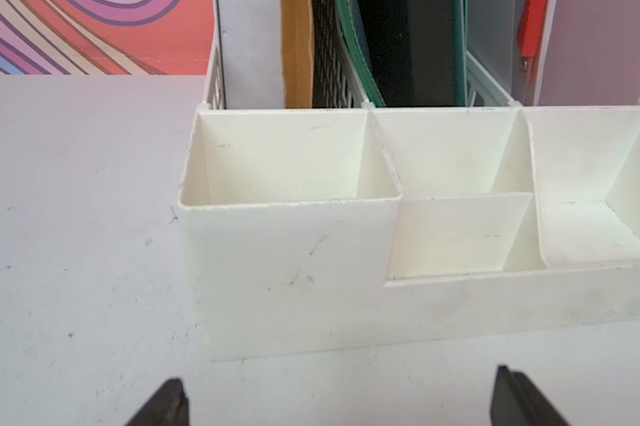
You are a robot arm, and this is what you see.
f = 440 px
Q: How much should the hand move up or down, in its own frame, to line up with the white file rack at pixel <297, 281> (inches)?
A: down by 1.7 in
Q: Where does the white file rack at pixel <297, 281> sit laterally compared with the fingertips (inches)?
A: left by 0.8 in
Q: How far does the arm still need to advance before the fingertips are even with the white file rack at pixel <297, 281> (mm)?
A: about 83 mm
